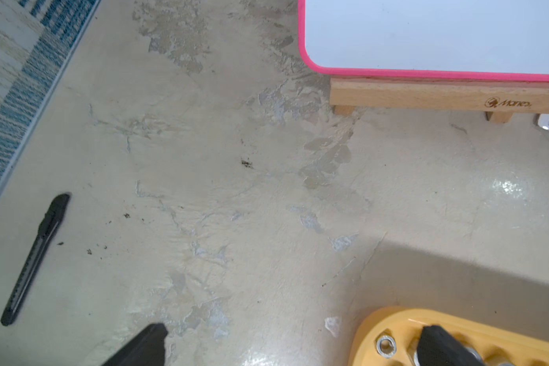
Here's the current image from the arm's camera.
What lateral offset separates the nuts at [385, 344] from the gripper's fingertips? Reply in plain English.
About 78 mm right.
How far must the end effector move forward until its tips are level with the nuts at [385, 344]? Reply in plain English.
Roughly 88 mm ahead of the tips.
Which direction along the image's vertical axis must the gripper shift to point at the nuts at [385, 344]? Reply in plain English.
Direction: down.
